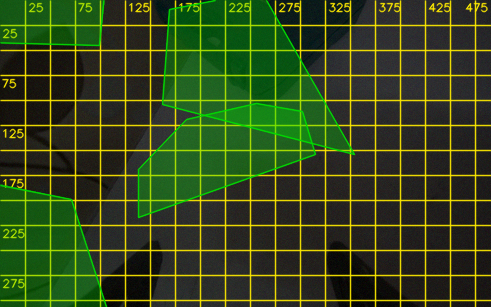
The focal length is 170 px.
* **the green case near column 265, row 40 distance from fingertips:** 17.3 centimetres
